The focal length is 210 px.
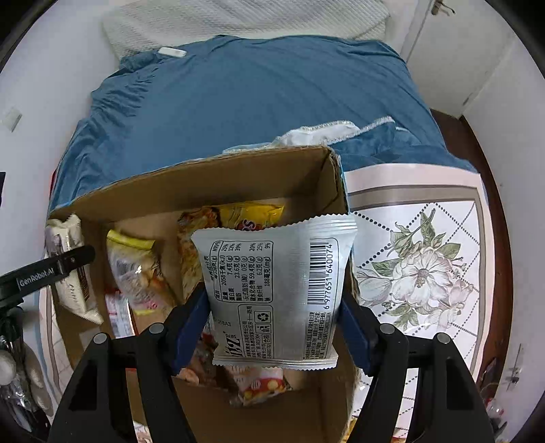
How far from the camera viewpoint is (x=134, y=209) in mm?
215

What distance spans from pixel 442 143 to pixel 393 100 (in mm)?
244

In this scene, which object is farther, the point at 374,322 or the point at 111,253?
the point at 111,253

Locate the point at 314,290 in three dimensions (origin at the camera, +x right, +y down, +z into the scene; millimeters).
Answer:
(19, 29, 97)

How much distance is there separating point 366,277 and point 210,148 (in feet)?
1.770

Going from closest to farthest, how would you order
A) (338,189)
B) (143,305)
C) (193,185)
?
(338,189)
(193,185)
(143,305)

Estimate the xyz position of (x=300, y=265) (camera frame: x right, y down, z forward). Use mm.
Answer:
(12, 17, 96)

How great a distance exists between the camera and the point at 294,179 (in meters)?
0.177

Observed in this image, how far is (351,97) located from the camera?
578 millimetres

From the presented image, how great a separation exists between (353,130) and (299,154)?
0.265m

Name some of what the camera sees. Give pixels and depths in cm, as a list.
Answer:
- silver snack pouch (276, 292): 9.9 cm
- box (204, 177): 15.5 cm

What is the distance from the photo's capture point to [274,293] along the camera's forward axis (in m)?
0.099

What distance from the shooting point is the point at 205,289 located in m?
0.104

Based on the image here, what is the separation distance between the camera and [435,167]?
195 millimetres

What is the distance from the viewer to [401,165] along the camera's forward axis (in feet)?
0.649

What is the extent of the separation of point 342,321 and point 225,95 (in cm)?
76.4

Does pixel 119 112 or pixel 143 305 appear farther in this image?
pixel 119 112

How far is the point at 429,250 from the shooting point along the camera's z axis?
7.79 inches
